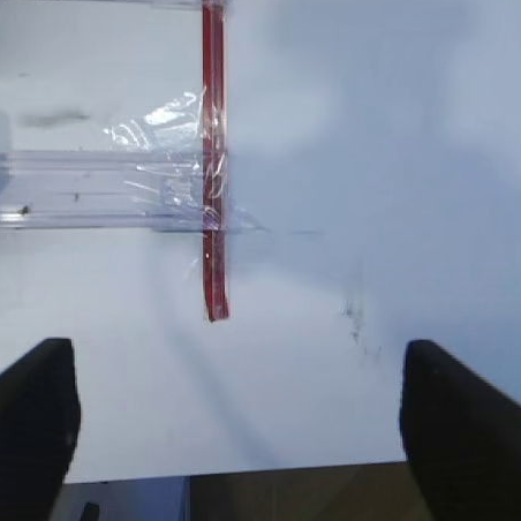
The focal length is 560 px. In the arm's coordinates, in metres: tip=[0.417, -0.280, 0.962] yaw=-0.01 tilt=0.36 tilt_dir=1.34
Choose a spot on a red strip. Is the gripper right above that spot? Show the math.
Red strip: pixel (212, 141)
Spot straight below the gripper: (209, 285)
Gap right in the picture ≈ 0.001 m
Gap up in the picture ≈ 0.071 m
Picture right, in the arm's axes = (cos(yaw), sin(yaw)) = (cos(-0.01), sin(-0.01)) = (1.000, -0.010)
Picture up, in the arm's axes = (-sin(yaw), cos(yaw)) = (0.010, 1.000)
Move = gap right × picture right + gap up × picture up = 0.001 × (1.000, -0.010) + 0.071 × (0.010, 1.000) = (0.002, 0.071) m
Goal = tip + move = (0.417, -0.280) + (0.002, 0.071) = (0.419, -0.209) m
Length of the move = √(0.002² + 0.071²) = 0.071 m
Lined up (within 0.02 m)? 0.071 ≥ 0.02, so no
